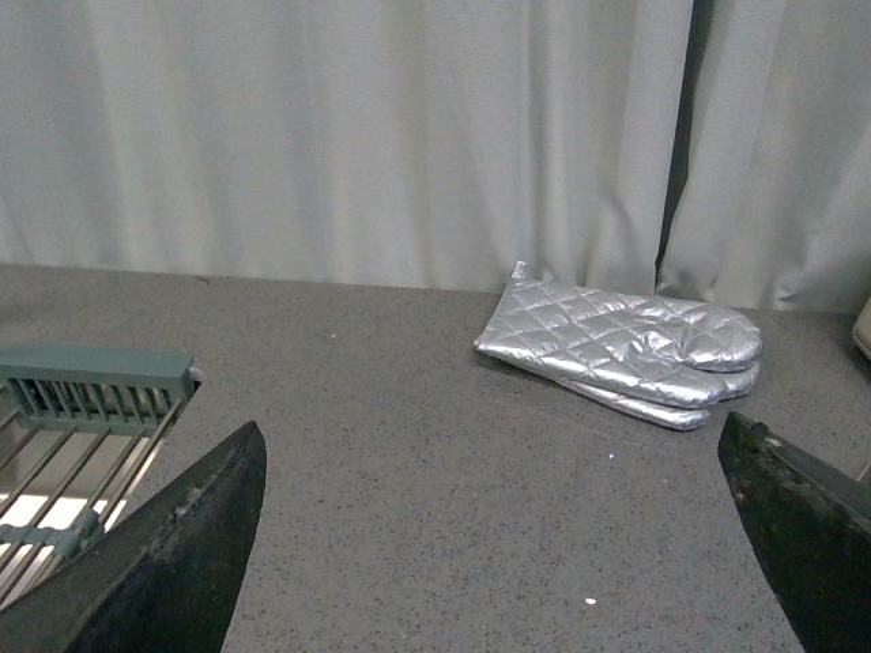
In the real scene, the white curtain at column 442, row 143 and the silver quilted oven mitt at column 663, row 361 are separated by 308 millimetres, point to point.
